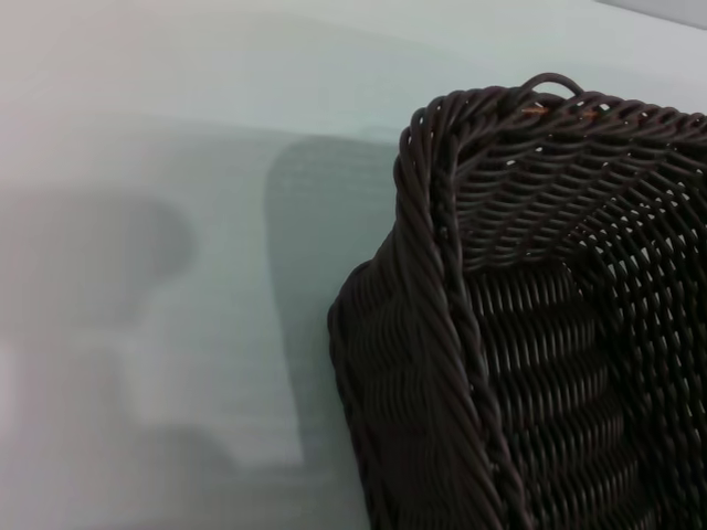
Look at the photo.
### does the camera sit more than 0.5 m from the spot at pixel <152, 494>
No.

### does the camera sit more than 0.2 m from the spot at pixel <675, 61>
Yes.

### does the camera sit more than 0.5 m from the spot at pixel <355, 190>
No.

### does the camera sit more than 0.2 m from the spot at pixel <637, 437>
Yes.

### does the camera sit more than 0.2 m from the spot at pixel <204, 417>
Yes.

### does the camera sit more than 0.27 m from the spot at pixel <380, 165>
Yes.

